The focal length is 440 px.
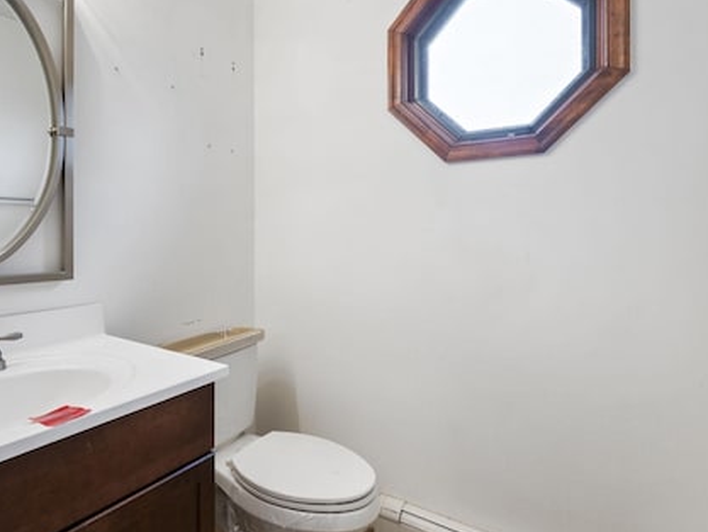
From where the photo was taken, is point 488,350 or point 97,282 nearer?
point 97,282

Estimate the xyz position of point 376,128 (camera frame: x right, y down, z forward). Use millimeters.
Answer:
(67, -509, 1614)

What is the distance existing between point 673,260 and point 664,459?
530mm

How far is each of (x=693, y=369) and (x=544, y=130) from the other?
2.44ft

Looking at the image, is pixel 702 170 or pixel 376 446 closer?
pixel 702 170

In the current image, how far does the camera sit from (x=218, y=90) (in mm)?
1657

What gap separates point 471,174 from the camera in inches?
58.9

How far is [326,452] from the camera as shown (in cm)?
141

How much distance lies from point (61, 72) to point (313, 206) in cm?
97

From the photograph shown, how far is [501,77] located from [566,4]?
0.25 m

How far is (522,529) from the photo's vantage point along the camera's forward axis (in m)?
1.50

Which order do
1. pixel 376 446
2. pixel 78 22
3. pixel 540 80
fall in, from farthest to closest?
pixel 376 446 → pixel 540 80 → pixel 78 22

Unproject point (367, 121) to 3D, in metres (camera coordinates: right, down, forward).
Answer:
(0.04, -0.54, 1.63)

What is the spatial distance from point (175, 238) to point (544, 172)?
1.23 m

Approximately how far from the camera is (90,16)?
1.19 meters

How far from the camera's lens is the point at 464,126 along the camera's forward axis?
5.04 ft

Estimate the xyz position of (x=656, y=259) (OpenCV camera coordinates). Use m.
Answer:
(0.79, -0.02, 1.32)

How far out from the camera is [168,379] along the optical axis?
2.95 feet

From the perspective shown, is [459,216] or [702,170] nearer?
[702,170]

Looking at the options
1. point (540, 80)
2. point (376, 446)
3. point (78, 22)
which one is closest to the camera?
point (78, 22)

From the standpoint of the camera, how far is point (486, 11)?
1.52 metres

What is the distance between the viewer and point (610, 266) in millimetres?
1363

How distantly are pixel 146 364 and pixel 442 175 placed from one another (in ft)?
3.60
